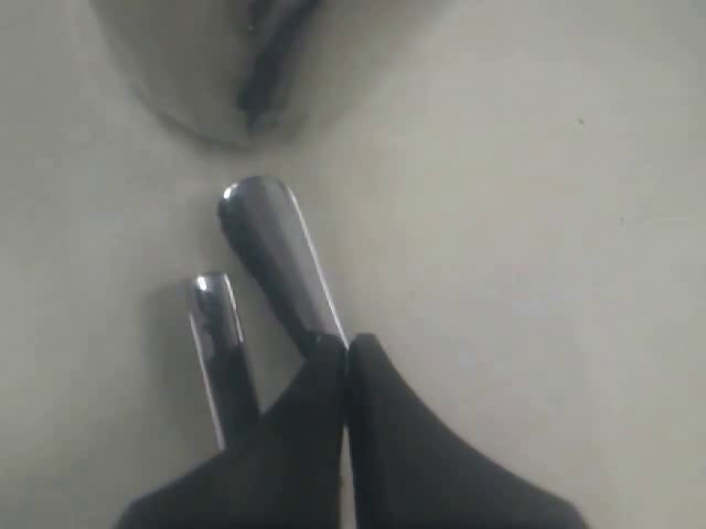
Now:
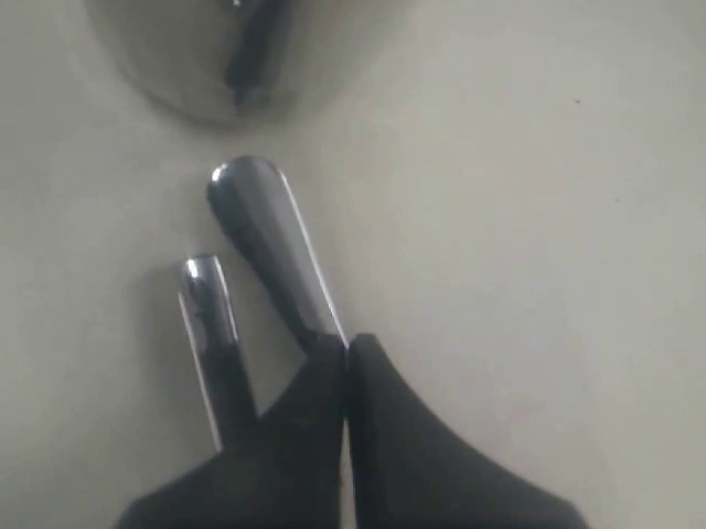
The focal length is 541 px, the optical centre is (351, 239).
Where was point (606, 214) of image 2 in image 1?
[609, 233]
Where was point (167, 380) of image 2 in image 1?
[175, 394]
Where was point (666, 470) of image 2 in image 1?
[670, 489]
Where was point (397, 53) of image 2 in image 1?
[404, 75]
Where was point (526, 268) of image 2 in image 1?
[530, 286]
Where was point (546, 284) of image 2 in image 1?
[550, 303]
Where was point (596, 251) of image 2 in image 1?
[599, 270]
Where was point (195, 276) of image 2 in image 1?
[204, 291]
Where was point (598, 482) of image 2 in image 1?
[601, 500]
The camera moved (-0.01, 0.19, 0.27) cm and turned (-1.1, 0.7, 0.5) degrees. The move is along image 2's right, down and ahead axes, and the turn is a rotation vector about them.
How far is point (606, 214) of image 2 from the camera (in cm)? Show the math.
In image 1: (609, 233)
Lens distortion: small
With the camera's turn undone = (609, 233) rotated by (1.1, -0.7, -0.5) degrees = (601, 220)
Shift in y = 220 - 214 = 6 px, too small to triangulate
Estimated depth ~ 16.5 cm
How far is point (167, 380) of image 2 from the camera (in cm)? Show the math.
In image 1: (175, 394)
Lens distortion: small
With the camera's turn undone = (175, 394) rotated by (1.1, -0.7, -0.5) degrees = (170, 385)
Shift in y = 385 - 380 = 5 px, too small to triangulate
Estimated depth ~ 12.7 cm
